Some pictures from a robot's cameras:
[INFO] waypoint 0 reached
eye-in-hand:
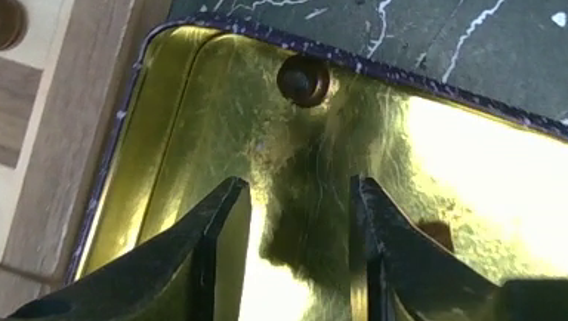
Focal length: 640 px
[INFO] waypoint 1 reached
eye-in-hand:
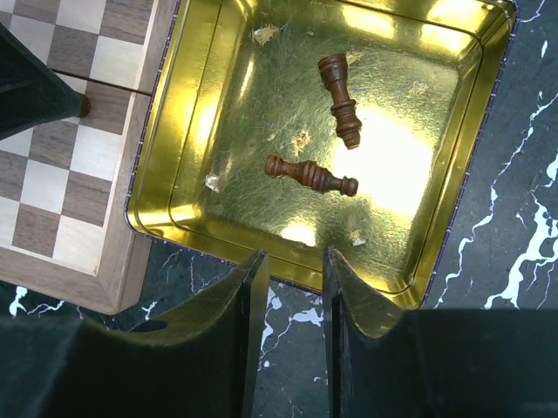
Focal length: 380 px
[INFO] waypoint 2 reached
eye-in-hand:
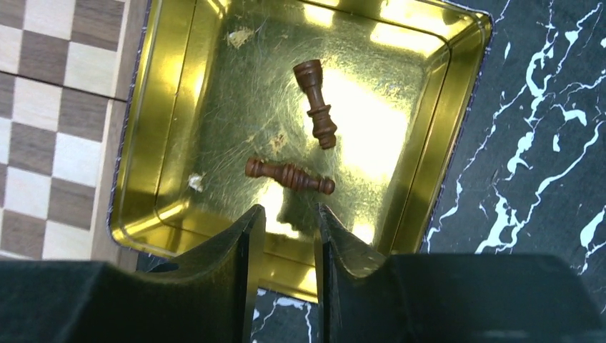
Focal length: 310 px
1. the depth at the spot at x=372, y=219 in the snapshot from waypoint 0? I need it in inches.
4.5 in.
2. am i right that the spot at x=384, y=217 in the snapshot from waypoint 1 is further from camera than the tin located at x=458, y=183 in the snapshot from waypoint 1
Yes.
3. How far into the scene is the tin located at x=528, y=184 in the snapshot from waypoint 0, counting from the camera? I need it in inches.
7.5 in.
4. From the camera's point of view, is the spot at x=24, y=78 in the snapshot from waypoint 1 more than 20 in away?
No.
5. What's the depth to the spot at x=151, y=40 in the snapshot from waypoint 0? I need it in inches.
6.0 in.
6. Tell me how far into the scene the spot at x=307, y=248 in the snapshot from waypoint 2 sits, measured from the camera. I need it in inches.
8.6 in.
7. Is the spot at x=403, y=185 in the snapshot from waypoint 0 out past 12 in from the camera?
No.
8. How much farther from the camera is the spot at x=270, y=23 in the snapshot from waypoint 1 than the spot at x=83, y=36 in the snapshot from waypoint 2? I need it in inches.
2.2 in.
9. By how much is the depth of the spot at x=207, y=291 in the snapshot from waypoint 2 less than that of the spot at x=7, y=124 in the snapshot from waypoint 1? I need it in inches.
5.0 in.
